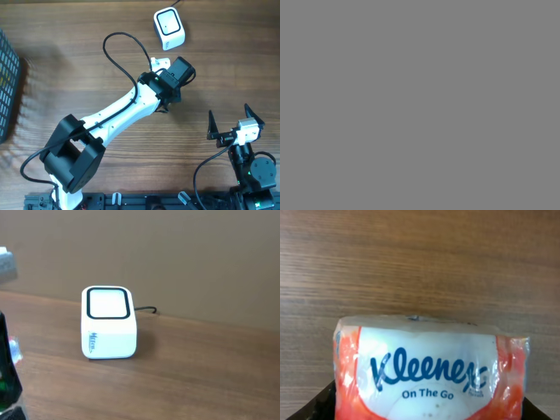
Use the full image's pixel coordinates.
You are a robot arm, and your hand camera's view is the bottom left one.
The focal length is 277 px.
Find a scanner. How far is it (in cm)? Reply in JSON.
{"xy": [109, 322], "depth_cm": 44.7}
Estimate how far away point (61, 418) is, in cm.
33.4
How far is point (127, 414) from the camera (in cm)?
35.1
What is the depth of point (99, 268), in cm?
62.6
